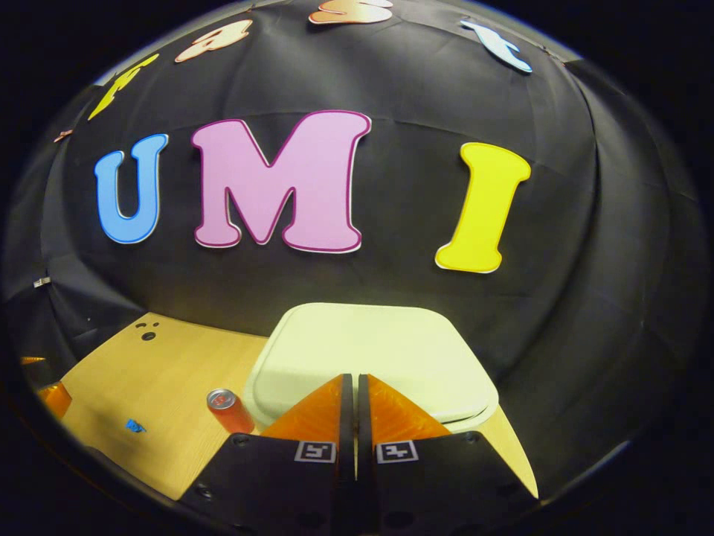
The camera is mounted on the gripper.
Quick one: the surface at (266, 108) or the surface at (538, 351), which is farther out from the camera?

The surface at (538, 351), by depth.

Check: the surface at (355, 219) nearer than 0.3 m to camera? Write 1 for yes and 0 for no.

0

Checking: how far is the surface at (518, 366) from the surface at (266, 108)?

Approximately 0.990 m.

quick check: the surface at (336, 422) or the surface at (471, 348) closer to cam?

The surface at (336, 422) sits closer.

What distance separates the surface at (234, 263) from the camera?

Roughly 0.468 m.

